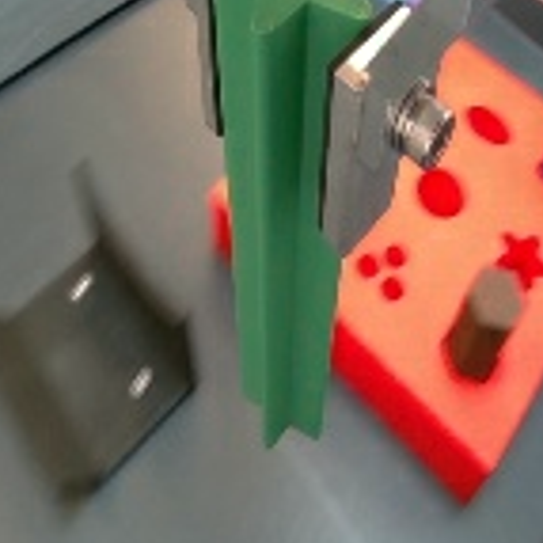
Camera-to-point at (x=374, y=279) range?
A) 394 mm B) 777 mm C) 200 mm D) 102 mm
A
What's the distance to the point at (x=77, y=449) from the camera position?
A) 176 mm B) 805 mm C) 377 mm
C
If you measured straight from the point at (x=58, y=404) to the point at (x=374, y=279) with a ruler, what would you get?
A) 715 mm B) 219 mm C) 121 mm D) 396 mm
B
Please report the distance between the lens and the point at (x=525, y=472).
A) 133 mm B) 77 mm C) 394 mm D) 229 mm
C
